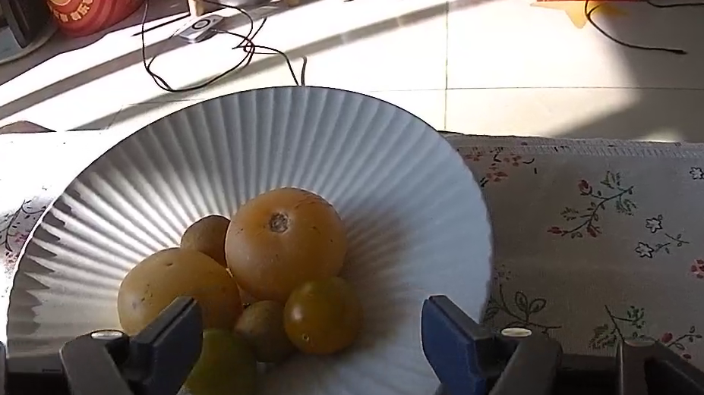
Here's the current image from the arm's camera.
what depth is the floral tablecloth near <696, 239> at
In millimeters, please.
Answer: 220 mm.
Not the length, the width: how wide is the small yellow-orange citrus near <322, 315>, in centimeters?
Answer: 2.9 cm.
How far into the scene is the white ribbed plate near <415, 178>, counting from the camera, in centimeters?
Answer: 24.3 cm.
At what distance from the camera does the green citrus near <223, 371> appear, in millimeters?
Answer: 187 mm.
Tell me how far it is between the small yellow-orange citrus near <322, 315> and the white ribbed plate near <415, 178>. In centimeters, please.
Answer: 7.8 cm.
